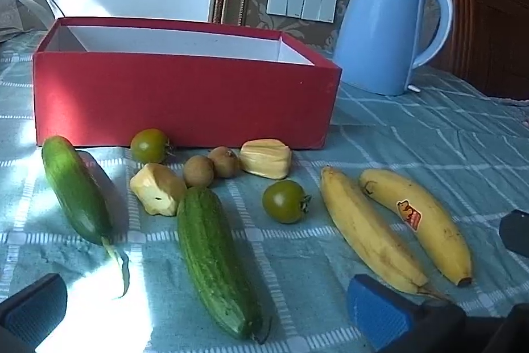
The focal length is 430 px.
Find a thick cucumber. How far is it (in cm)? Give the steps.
Location: (207, 240)
Edges: (189, 274), (237, 256)
Apparent size = √((237 − 189)² + (274 − 256)²) = 51 px
Actual size ≈ 3.2 cm
Depth = focal length × actual size ÷ apparent size = 430 × 3.2 ÷ 51 = 27.0 cm
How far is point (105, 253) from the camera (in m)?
0.288
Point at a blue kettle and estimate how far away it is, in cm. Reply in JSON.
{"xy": [377, 53], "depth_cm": 67.3}
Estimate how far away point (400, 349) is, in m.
0.073
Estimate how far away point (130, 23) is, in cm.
51.8
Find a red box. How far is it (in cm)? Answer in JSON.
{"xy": [106, 78], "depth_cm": 37.1}
